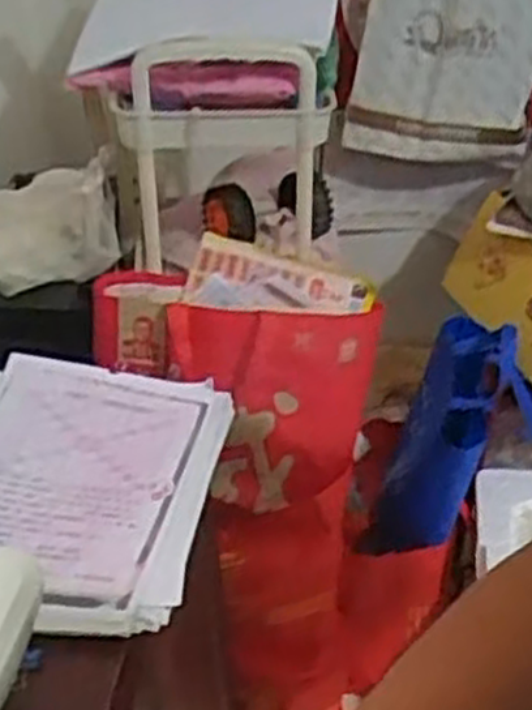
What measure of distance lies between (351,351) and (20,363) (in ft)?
1.301

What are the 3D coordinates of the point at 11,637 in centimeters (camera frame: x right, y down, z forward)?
(-16.3, 18.1, 66.2)

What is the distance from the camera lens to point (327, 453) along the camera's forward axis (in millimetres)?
1306

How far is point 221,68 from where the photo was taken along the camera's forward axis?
45.19 inches

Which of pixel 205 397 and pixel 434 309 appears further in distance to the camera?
pixel 434 309

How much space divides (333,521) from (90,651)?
0.583m

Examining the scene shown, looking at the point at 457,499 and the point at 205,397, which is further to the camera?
the point at 457,499

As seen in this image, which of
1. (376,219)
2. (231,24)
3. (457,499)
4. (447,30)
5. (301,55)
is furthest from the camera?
(376,219)

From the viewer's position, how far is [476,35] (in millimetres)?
1594

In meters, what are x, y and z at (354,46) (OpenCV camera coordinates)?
(0.138, -0.479, 1.640)

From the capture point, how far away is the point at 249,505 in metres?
1.280

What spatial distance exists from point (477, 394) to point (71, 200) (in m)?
0.619

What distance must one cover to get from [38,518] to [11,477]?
0.202 feet

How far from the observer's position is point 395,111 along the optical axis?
1658 millimetres

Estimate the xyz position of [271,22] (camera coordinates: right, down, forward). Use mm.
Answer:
(8, -397, 1271)

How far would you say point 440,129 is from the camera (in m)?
1.664

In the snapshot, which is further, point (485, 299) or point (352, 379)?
point (485, 299)

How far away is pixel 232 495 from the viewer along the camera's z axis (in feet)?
4.142

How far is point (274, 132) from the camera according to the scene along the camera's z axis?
1.200m

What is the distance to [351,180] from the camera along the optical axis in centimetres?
180.9

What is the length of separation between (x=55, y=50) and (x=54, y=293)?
0.582 metres

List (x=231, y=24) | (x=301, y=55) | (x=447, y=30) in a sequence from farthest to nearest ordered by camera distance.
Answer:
(x=447, y=30) → (x=231, y=24) → (x=301, y=55)

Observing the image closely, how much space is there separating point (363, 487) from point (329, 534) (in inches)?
6.31
